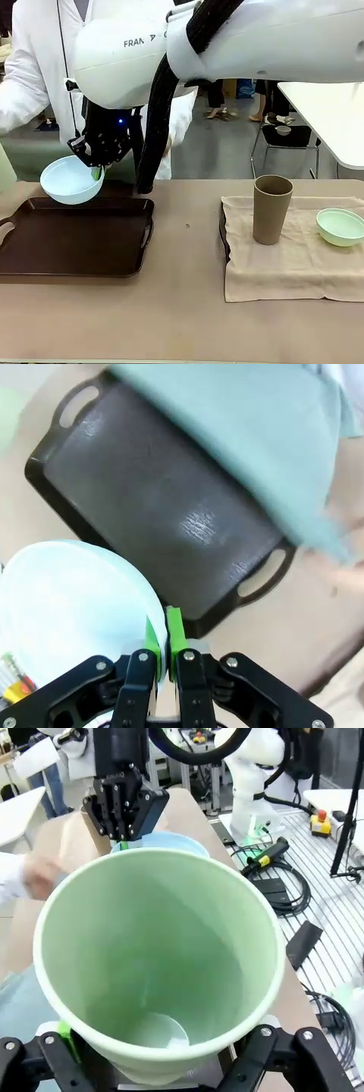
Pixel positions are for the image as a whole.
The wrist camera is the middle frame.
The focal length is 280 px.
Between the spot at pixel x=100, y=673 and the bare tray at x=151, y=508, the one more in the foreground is the spot at pixel x=100, y=673.
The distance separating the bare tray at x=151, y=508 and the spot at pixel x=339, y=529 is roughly 27.6 cm.
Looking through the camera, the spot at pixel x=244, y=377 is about 35.8 cm away.
